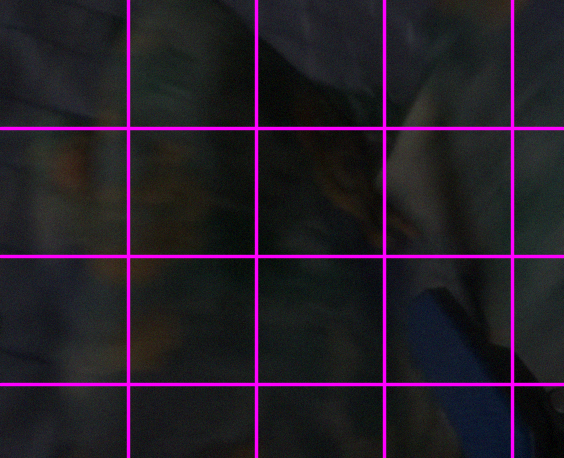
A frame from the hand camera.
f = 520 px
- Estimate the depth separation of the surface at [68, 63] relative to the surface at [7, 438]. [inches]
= 4.4
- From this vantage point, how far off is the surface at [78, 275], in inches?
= 8.9
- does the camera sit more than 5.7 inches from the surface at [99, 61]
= yes
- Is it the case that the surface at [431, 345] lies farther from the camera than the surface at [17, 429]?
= no
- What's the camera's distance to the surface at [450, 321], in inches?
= 4.2
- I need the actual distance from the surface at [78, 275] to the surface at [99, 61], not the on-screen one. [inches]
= 5.9
